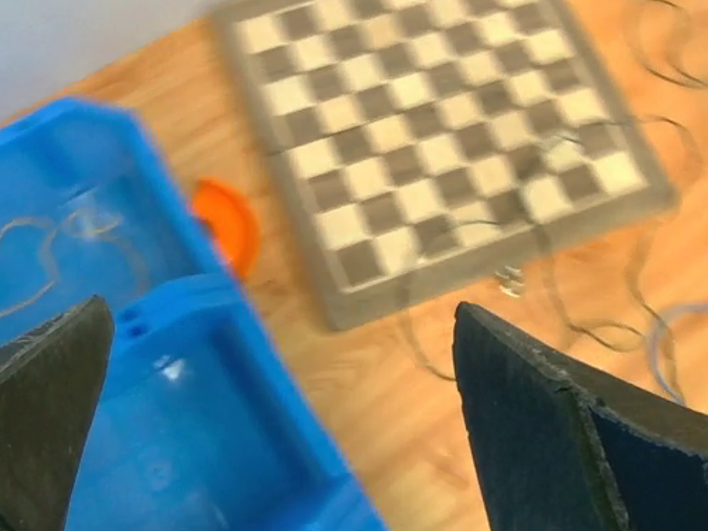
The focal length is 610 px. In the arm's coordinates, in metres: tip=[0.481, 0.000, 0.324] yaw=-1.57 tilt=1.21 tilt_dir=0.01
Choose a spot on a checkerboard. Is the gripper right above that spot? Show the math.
Checkerboard: at (438, 111)
Going straight down, the gripper lands at: (290, 392)
Offset right in the picture ≈ 0.115 m
Offset up in the picture ≈ 0.220 m
Picture right, in the arm's axes = (cos(yaw), sin(yaw)) = (cos(-1.57), sin(-1.57)) = (0.001, -1.000)
Picture up, in the arm's axes = (-sin(yaw), cos(yaw)) = (1.000, 0.001)
Move = offset right × picture right + offset up × picture up = 0.115 × (0.001, -1.000) + 0.220 × (1.000, 0.001) = (0.220, -0.115) m
Target = tip + move = (0.481, 0.000) + (0.220, -0.115) = (0.701, -0.115) m
Length of the move = √(0.220² + (-0.115)²) = 0.248 m
Lined up (within 0.02 m)? 0.248 ≥ 0.02, so no
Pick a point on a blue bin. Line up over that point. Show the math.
Blue bin: at (41, 221)
Going straight down, the gripper lands at: (290, 392)
Offset right in the picture ≈ -0.193 m
Offset up in the picture ≈ 0.129 m
Picture right, in the arm's axes = (cos(yaw), sin(yaw)) = (cos(-1.57), sin(-1.57)) = (0.001, -1.000)
Picture up, in the arm's axes = (-sin(yaw), cos(yaw)) = (1.000, 0.001)
Move = offset right × picture right + offset up × picture up = -0.193 × (0.001, -1.000) + 0.129 × (1.000, 0.001) = (0.129, 0.193) m
Target = tip + move = (0.481, 0.000) + (0.129, 0.193) = (0.610, 0.193) m
Length of the move = √(0.129² + 0.193²) = 0.232 m
Already lined up (within 0.02 m)? 0.232 ≥ 0.02, so no
